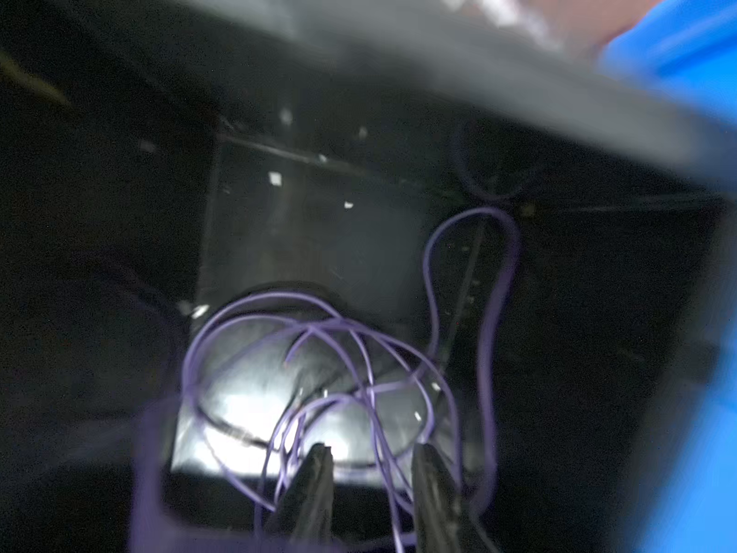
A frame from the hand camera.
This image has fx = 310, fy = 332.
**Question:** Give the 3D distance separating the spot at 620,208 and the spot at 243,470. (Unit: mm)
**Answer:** 148mm

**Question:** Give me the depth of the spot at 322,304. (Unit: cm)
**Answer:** 12cm

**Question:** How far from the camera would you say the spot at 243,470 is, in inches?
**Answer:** 5in

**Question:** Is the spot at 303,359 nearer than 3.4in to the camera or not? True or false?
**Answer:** false

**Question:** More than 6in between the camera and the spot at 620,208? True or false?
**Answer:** false

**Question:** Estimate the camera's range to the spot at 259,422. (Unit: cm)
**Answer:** 12cm

